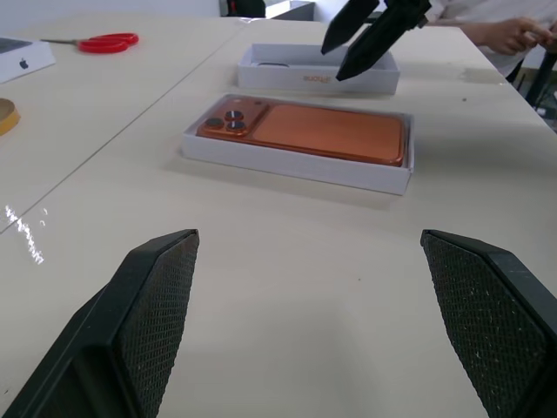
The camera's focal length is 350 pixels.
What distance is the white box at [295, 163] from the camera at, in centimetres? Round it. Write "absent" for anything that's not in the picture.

25 cm

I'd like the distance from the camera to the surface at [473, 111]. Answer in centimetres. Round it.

35 cm

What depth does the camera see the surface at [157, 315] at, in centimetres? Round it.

7 cm

